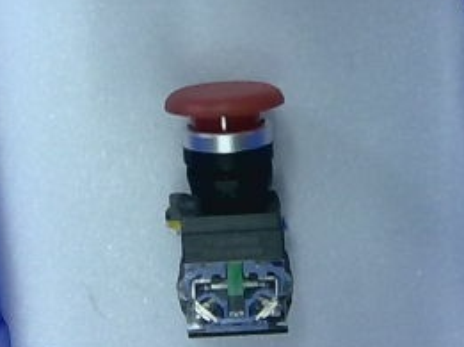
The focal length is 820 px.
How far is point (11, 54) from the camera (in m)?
0.285
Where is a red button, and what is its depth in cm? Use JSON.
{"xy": [219, 105], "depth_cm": 25.1}
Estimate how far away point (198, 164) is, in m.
0.260
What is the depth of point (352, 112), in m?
0.288
